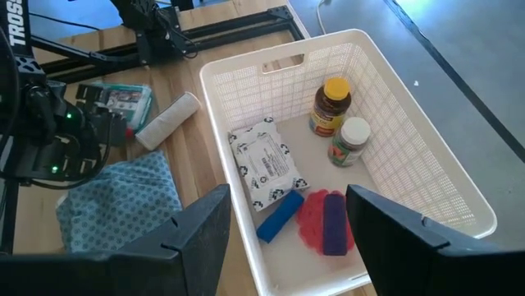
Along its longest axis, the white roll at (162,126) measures 16 cm.
